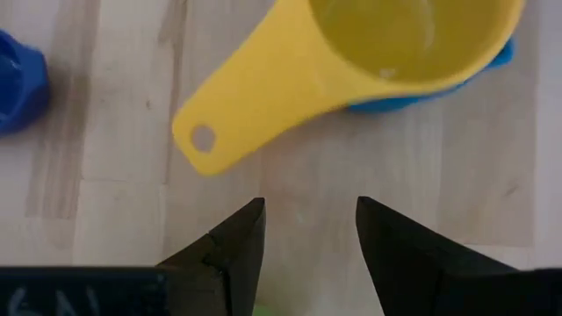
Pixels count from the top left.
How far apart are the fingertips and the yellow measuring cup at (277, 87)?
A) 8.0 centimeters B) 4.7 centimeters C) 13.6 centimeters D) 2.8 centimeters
B
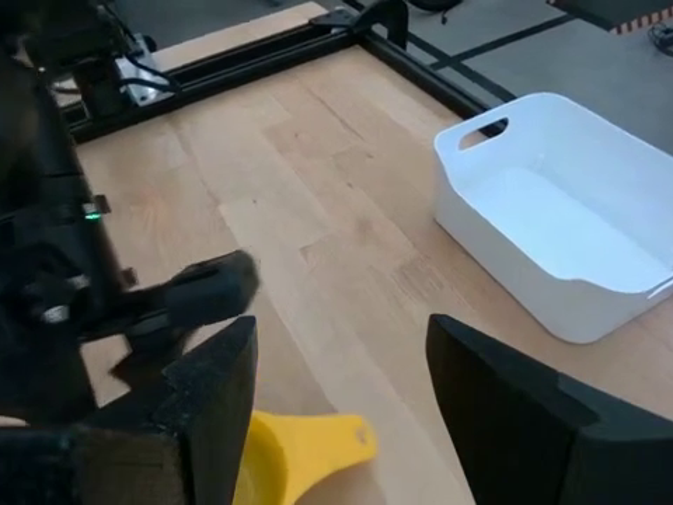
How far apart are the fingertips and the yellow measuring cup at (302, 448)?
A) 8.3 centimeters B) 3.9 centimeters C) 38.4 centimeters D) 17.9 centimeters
D
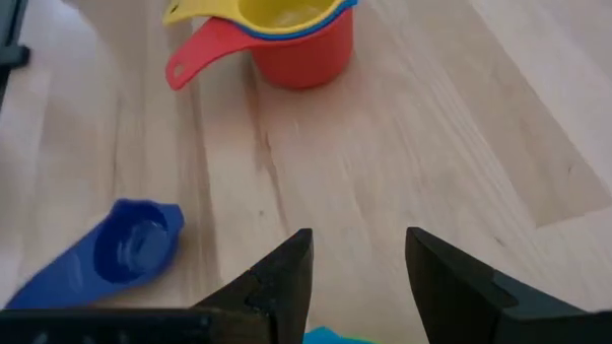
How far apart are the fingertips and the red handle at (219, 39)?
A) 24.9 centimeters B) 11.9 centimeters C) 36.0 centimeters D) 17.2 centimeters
D
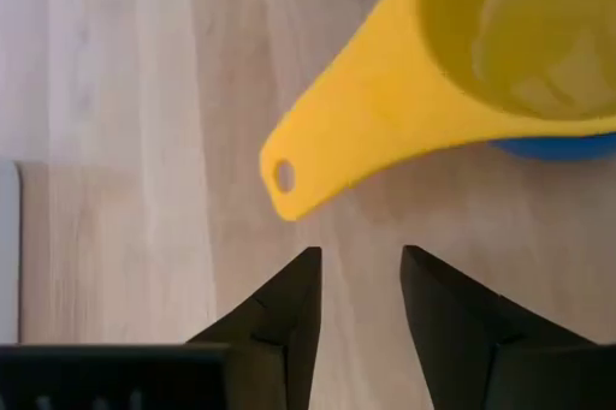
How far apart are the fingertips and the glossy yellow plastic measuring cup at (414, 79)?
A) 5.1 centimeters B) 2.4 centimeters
A
